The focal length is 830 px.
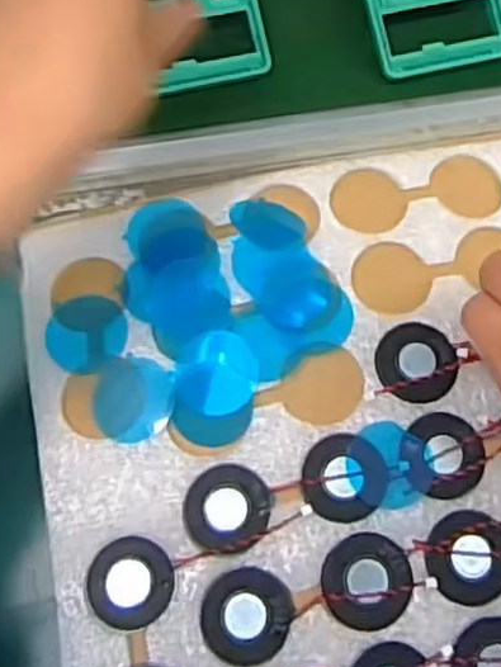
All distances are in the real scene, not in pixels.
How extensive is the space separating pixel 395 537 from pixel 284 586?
0.047 metres

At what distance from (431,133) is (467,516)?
0.726 feet

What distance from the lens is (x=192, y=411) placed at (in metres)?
0.351

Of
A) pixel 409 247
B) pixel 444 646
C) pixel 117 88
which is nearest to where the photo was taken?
pixel 117 88

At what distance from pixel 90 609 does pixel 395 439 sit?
13.5cm

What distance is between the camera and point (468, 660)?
32.1 centimetres

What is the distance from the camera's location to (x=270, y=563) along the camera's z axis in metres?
0.333

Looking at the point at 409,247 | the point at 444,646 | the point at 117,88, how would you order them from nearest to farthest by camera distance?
the point at 117,88, the point at 444,646, the point at 409,247

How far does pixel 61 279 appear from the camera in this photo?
372mm

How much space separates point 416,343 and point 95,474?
5.61 inches

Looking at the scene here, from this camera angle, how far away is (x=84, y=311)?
367mm

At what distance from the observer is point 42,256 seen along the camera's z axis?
1.230 feet

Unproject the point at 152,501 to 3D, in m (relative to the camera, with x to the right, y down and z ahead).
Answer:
(-0.038, 0.066, 0.341)

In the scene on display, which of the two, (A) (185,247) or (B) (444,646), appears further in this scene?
(A) (185,247)

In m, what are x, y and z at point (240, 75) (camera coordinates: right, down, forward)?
(-0.006, -0.147, 0.462)

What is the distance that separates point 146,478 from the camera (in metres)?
0.344

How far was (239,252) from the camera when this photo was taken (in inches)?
14.42

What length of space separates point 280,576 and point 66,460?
0.098m

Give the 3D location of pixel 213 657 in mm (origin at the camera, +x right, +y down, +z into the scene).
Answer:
(-13, 120, 327)

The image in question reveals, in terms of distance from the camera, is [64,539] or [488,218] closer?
[64,539]

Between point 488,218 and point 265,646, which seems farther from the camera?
point 488,218

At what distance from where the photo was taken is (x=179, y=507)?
34.2 cm

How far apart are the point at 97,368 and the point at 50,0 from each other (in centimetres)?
15.2
